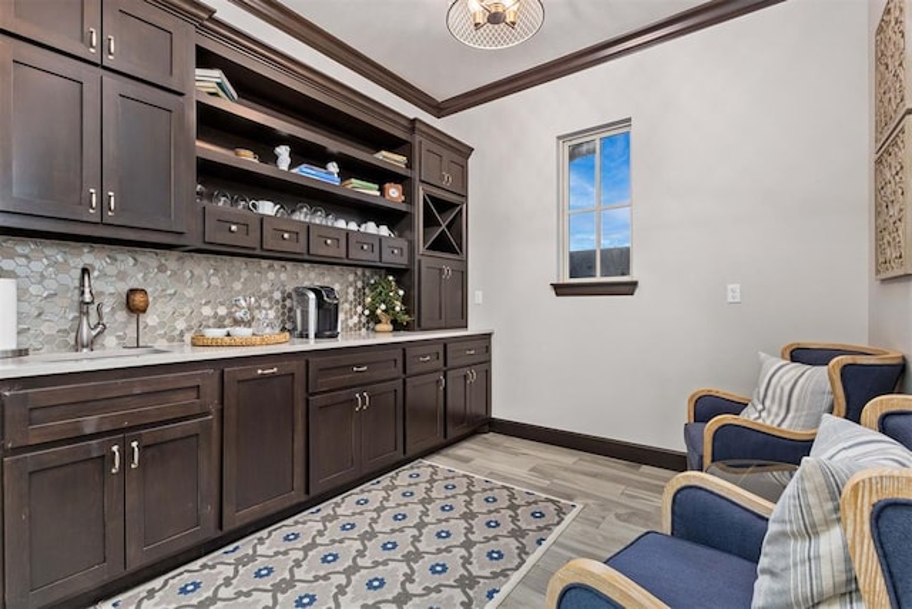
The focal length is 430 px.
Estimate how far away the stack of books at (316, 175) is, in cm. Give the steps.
Edges: (292, 168), (340, 182)
Physical size ≈ 33.0 cm
Apparent size = √((340 - 292)² + (182 - 168)²) = 50 px
Distance = focal length · physical size / apparent size = 430 · 33.0 / 50 = 283.8 cm
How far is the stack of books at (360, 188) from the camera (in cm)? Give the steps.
Edges: (342, 181), (380, 192)
Physical size ≈ 28.7 cm
Apparent size = √((380 - 342)² + (192 - 181)²) = 40 px
Distance = focal length · physical size / apparent size = 430 · 28.7 / 40 = 308.5 cm
